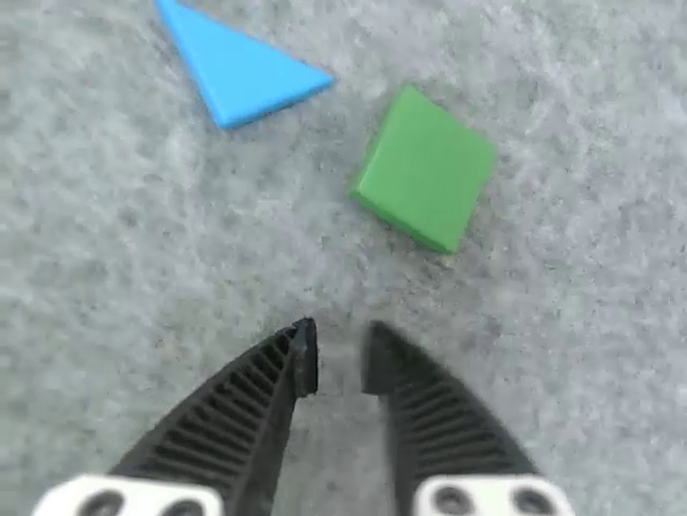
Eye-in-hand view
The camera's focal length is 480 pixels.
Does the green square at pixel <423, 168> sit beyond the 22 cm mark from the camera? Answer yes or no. No
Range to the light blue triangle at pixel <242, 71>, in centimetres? 12.5 cm
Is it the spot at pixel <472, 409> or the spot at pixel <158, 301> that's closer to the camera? The spot at pixel <472, 409>
